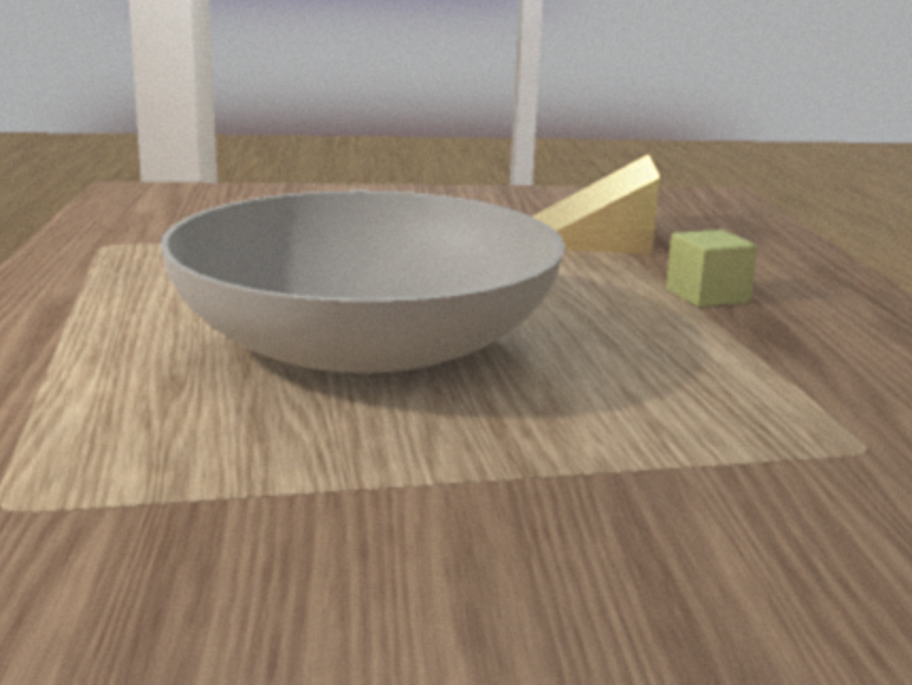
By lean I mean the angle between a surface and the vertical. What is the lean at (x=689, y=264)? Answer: 0°
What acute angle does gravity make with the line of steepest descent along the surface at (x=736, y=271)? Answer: 0°
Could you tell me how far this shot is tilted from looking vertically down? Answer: 69°
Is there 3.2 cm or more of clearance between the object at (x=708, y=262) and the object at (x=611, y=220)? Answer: Yes
